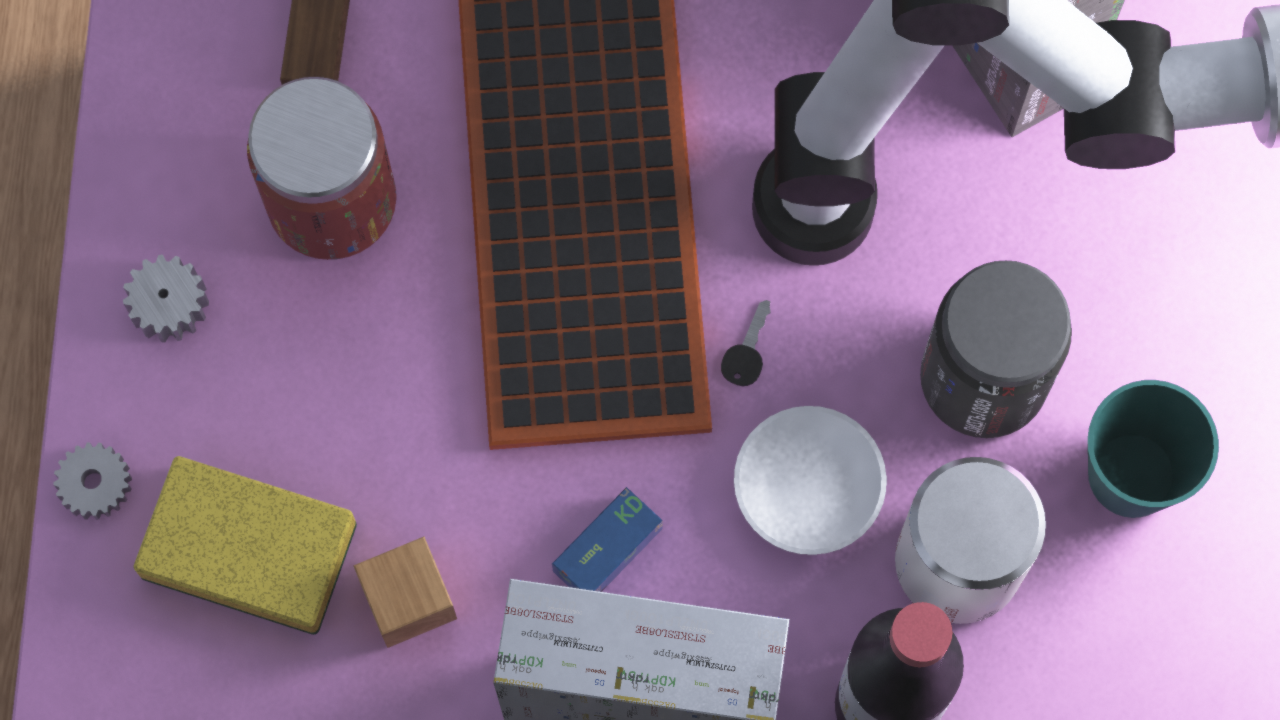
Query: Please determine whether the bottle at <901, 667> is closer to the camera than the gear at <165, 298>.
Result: Yes
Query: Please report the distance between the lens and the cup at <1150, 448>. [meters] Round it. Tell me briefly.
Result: Roughly 1.8 m.
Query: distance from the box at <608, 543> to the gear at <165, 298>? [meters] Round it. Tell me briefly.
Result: About 0.3 m.
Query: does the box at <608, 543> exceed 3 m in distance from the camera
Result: No
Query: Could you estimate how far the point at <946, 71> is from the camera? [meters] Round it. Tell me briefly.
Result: It's roughly 1.9 m from the lens.
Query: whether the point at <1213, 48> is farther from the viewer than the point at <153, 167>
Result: No
